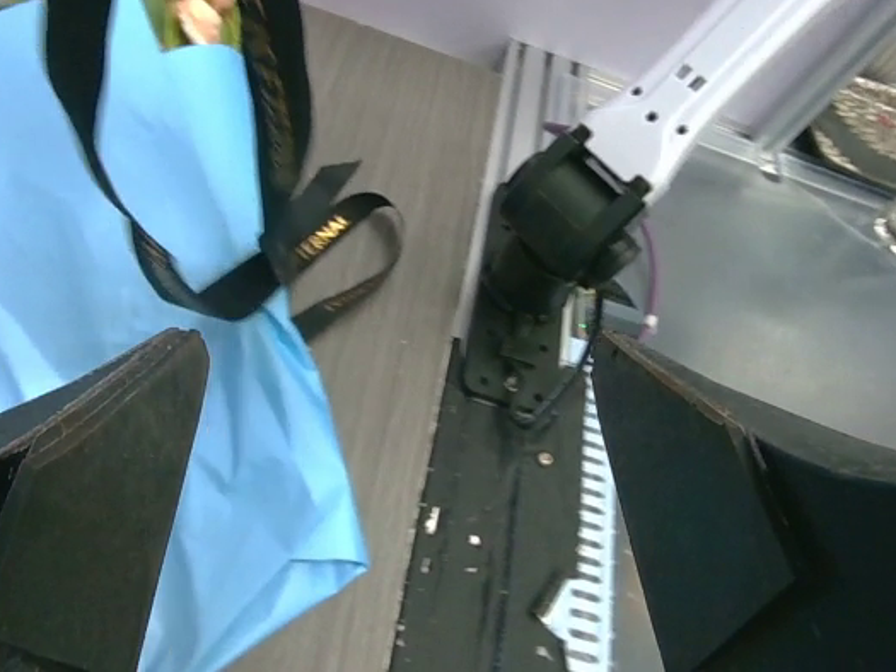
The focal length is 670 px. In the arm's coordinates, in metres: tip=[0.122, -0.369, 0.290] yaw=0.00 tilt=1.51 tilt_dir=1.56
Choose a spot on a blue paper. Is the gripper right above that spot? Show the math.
Blue paper: pixel (7, 287)
Spot straight below the gripper: (287, 579)
Offset right in the image ~ -0.159 m
Offset up in the image ~ 0.119 m
Image right, in the arm's axes = (cos(yaw), sin(yaw)) = (cos(0.00), sin(0.00)) = (1.000, 0.000)
Image up, in the arm's axes = (-sin(yaw), cos(yaw)) = (0.000, 1.000)
Move = offset right * image right + offset up * image up = -0.159 * (1.000, 0.000) + 0.119 * (0.000, 1.000) = (-0.159, 0.119) m
Target = tip + move = (0.122, -0.369) + (-0.159, 0.119) = (-0.037, -0.250) m
Length of the move = sqrt((-0.159)**2 + 0.119**2) = 0.199 m
Lined up (within 0.02 m)? 0.199 >= 0.02, so no
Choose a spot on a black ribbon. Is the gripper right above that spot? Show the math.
Black ribbon: pixel (306, 224)
Spot straight below the gripper: (287, 579)
Offset right in the image ~ -0.010 m, after correcting for the viewing angle (in raw pixels, the point is right of the landing spot)
Offset up in the image ~ 0.238 m
Image right, in the arm's axes = (cos(yaw), sin(yaw)) = (cos(0.00), sin(0.00)) = (1.000, 0.000)
Image up, in the arm's axes = (-sin(yaw), cos(yaw)) = (0.000, 1.000)
Move = offset right * image right + offset up * image up = -0.010 * (1.000, 0.000) + 0.238 * (0.000, 1.000) = (-0.010, 0.238) m
Target = tip + move = (0.122, -0.369) + (-0.010, 0.238) = (0.112, -0.131) m
Length of the move = sqrt((-0.010)**2 + 0.238**2) = 0.238 m
Lined up (within 0.02 m)? 0.238 >= 0.02, so no
